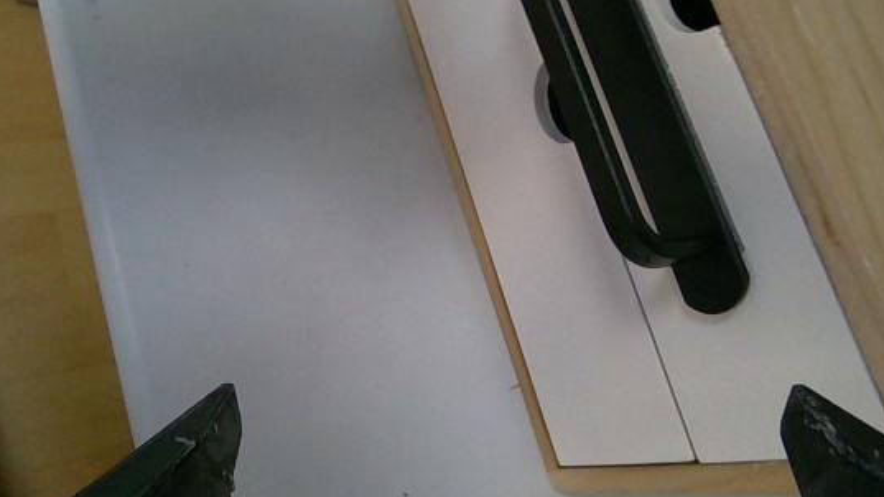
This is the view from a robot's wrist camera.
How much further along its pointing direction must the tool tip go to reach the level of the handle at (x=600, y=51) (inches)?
Roughly 6.4 in
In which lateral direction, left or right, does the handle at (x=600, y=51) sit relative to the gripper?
Right
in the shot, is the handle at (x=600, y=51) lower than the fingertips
No
